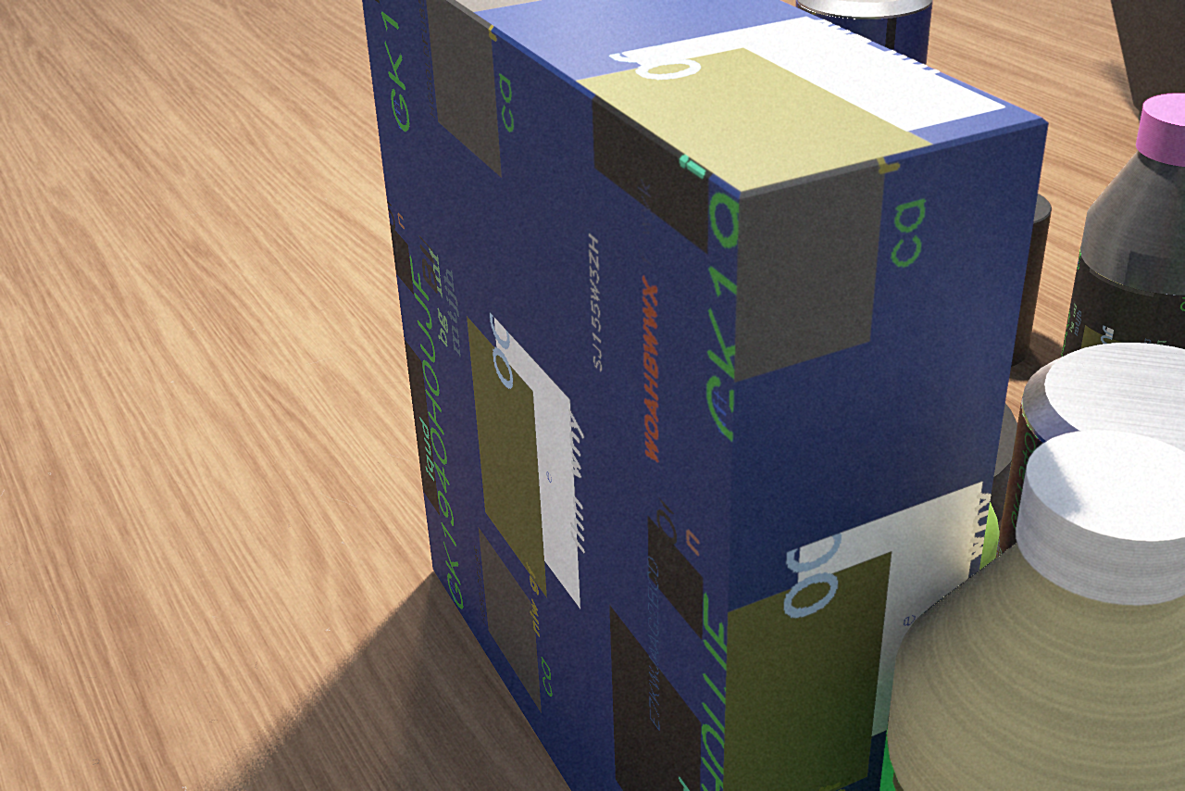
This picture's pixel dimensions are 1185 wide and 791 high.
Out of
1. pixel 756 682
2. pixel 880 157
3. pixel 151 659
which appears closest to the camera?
pixel 880 157

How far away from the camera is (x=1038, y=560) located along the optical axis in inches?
8.66

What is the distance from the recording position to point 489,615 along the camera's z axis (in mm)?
396

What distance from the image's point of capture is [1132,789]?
0.217m

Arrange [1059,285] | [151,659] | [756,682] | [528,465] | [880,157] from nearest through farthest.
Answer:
1. [880,157]
2. [756,682]
3. [528,465]
4. [151,659]
5. [1059,285]

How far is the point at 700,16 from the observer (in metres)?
0.271

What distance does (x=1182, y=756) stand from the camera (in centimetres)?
21.8

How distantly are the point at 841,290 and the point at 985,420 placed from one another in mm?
50

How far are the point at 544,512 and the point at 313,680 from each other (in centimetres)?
12.5

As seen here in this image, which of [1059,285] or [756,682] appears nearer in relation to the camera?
[756,682]

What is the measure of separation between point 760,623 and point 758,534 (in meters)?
0.021

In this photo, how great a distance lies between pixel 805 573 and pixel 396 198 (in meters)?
0.174

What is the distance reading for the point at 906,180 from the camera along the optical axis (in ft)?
0.694

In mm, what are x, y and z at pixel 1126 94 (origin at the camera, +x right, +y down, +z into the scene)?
(313, -176, 792)

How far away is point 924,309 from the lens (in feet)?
0.746

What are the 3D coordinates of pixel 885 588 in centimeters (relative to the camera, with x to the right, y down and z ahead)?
(5.6, 3.7, 25.9)

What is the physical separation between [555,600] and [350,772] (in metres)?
0.090

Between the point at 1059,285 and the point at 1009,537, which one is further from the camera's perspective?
the point at 1059,285

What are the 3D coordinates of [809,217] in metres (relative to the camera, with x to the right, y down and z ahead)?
(0.033, -0.027, 0.206)

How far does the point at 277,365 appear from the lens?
56.3cm

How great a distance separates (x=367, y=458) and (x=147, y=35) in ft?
1.886

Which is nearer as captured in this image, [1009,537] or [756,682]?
[756,682]

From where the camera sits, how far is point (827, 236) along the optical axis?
0.210 m
